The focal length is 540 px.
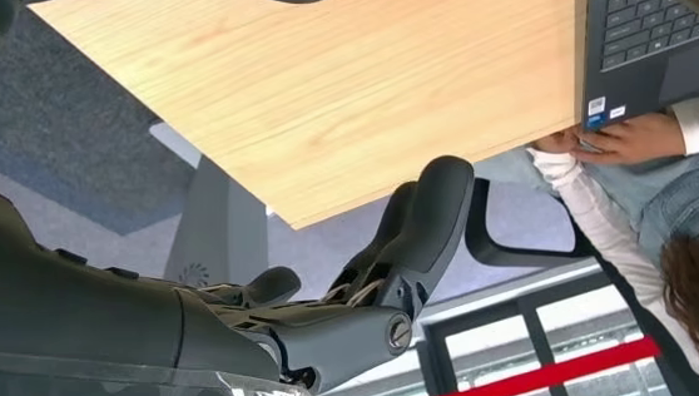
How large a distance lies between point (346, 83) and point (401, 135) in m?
0.099

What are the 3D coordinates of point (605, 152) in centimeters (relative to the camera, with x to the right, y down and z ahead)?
(37.8, -6.8, 78.7)

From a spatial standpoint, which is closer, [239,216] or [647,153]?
[647,153]

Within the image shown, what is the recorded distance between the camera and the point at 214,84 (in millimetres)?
435

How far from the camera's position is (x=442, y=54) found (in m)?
0.453

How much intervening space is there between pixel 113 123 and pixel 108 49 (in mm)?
1282

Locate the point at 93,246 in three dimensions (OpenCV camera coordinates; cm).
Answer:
(-98.7, 18.5, 209.8)

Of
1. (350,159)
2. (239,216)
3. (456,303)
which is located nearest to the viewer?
(350,159)

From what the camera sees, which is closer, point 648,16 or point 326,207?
point 648,16

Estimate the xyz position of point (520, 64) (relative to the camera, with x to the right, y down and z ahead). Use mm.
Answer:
(155, -121, 481)

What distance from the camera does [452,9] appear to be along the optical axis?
0.413 m

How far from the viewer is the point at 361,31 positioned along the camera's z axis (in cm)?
41.7

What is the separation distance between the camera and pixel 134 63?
1.314ft

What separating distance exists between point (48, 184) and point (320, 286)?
1.380m

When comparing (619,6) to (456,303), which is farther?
(456,303)

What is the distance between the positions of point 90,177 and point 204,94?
148.2 centimetres

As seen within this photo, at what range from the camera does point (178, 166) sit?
1.776 meters

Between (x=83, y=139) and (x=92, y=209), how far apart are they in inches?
15.37

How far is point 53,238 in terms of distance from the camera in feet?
6.559

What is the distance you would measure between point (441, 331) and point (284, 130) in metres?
3.141

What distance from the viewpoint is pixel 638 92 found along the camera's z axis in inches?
20.86

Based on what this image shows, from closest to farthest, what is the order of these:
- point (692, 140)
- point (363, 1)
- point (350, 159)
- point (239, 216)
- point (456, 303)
point (363, 1), point (350, 159), point (692, 140), point (239, 216), point (456, 303)

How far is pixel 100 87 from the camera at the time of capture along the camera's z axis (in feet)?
4.709
